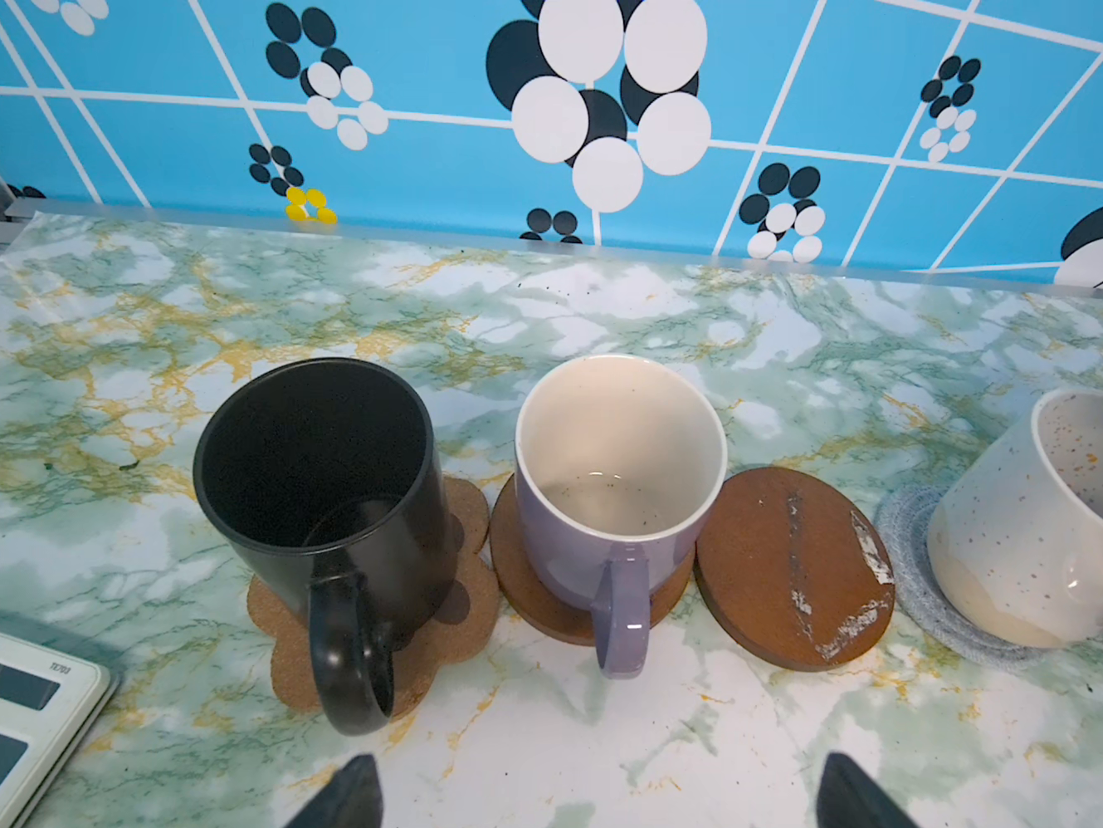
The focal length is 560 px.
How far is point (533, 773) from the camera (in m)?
0.245
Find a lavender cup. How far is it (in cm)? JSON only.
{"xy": [620, 430], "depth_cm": 27.7}
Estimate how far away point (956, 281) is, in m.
0.479
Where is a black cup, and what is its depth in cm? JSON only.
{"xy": [321, 489], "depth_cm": 26.1}
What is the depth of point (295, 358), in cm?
35.6
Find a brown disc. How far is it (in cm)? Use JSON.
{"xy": [791, 555], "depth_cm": 30.4}
